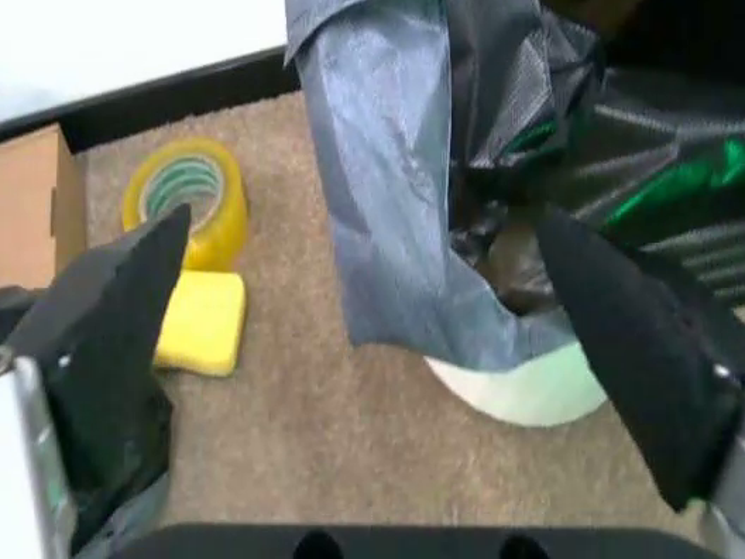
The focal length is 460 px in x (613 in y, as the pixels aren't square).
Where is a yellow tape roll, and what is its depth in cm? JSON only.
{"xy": [194, 171], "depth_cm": 50.1}
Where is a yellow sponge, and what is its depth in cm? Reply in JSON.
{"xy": [201, 336], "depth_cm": 40.5}
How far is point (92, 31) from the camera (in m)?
0.49
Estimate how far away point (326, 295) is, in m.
0.45
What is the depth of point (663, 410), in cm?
8.7
